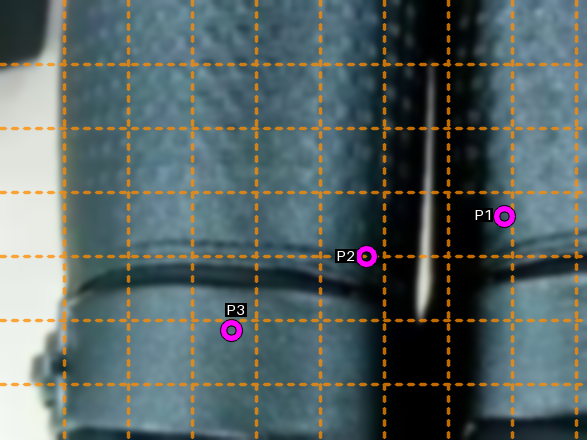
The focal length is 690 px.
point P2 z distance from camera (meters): 0.100
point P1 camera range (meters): 0.099
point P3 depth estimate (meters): 0.093
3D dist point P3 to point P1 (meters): 0.043
